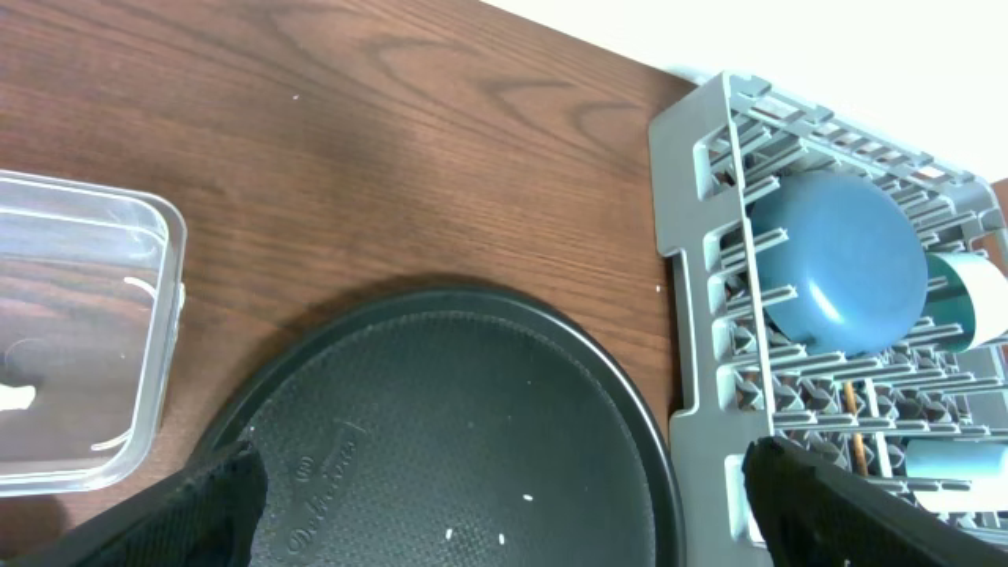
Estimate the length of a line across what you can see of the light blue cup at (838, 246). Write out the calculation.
Actual size ≈ 17.2 cm
Edge pixels: (828, 174), (855, 353)
Apparent size = √((855 − 828)² + (353 − 174)²) = 181 px
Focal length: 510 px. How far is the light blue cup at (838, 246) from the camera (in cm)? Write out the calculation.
Depth = focal length × actual size ÷ apparent size = 510 × 17.2 ÷ 181 = 48.5 cm
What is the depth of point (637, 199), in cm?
51.8
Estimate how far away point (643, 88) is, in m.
0.572
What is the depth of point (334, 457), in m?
0.330
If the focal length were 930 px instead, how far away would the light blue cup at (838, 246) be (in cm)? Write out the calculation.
Depth = focal length × actual size ÷ apparent size = 930 × 17.2 ÷ 181 = 88.4 cm
